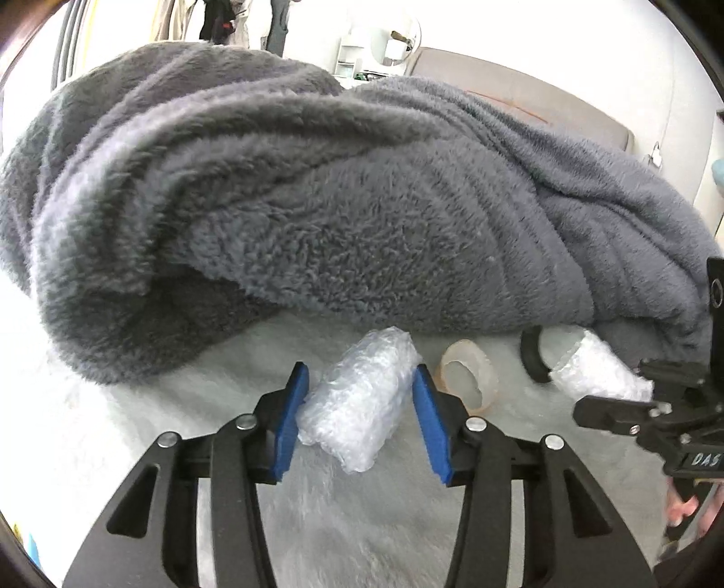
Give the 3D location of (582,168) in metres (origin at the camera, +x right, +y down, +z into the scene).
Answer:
(0.258, -0.152, 0.217)

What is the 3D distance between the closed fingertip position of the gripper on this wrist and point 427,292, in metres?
0.05

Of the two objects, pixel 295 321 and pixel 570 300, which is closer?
pixel 295 321

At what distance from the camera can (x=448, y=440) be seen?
0.07 m

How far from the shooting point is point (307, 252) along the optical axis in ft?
0.32

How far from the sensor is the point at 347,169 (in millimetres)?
108

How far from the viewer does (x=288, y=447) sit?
0.08 metres

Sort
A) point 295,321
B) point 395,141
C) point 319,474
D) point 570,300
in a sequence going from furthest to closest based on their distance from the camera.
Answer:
point 570,300 > point 295,321 > point 395,141 > point 319,474

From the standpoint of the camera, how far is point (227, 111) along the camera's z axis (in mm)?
69

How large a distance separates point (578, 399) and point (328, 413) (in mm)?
128

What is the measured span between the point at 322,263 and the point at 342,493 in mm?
105

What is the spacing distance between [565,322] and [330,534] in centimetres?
28.0

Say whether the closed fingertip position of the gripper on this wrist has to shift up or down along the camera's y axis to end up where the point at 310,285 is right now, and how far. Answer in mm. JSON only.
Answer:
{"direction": "up", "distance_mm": 40}

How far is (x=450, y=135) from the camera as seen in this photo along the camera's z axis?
0.19m

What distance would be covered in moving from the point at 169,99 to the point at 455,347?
0.22 m

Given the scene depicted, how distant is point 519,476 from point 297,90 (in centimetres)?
22.5

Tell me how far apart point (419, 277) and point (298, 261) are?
62 mm

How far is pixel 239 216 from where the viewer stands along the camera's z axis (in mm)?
83

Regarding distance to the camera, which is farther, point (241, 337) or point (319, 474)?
point (241, 337)

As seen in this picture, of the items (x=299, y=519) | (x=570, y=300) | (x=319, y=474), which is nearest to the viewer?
(x=299, y=519)

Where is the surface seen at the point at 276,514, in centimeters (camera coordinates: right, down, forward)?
(-3.7, 9.6, 9.3)

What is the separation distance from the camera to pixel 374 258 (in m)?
0.12

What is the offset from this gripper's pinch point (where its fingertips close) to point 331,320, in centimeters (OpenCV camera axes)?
(-2.0, -2.0, 6.5)

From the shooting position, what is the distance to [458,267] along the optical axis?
0.15 metres

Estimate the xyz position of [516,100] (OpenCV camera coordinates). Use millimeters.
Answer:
(926, -1180, 1127)

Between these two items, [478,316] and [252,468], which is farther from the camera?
[478,316]

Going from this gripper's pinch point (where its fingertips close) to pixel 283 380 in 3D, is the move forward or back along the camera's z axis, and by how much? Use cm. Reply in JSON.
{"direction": "forward", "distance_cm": 2.0}
